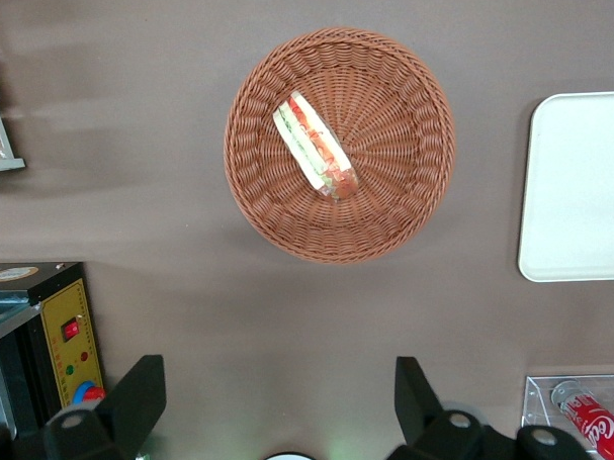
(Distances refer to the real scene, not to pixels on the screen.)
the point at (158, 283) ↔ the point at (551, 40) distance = 65.1 cm
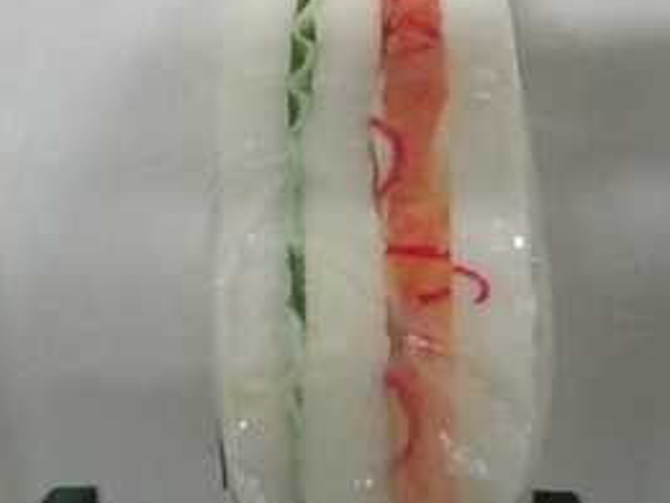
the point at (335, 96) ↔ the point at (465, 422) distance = 5.7 cm
